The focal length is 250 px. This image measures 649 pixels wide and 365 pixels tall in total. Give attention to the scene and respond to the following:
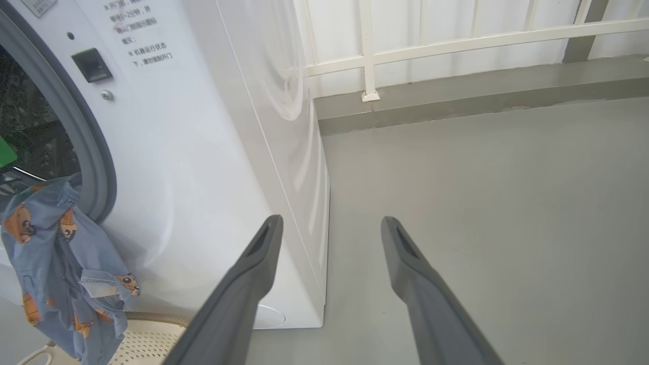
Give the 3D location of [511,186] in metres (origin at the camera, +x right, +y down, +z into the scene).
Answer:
(0.456, 0.008, 0.598)

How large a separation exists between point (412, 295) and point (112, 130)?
0.864 feet

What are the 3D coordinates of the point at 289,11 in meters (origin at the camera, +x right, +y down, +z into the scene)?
(-0.060, -0.292, 0.416)

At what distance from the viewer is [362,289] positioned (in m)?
0.466

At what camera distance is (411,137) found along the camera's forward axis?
0.866 meters

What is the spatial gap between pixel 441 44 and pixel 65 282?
1.074m

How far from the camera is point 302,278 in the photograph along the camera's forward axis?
32.4 centimetres

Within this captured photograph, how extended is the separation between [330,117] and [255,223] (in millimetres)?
746

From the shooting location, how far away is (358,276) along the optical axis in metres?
0.490

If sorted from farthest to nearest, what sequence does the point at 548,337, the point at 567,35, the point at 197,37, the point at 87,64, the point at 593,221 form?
the point at 567,35, the point at 593,221, the point at 548,337, the point at 87,64, the point at 197,37

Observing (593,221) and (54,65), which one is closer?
(54,65)

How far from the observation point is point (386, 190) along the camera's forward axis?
67.5cm

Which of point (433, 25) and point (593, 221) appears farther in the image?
point (433, 25)

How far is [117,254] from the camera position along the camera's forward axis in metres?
0.293

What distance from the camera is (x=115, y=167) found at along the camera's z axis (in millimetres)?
236

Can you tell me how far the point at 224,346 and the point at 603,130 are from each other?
1.081 m

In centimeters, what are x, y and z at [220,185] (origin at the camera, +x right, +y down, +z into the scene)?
(-9.2, 0.2, 22.0)

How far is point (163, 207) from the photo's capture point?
257 mm

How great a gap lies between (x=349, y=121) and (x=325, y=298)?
2.187ft

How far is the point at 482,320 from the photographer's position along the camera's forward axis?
0.384 metres

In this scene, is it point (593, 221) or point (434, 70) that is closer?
point (593, 221)

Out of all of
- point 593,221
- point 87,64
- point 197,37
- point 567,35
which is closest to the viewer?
point 197,37

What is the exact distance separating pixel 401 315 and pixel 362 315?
66 millimetres
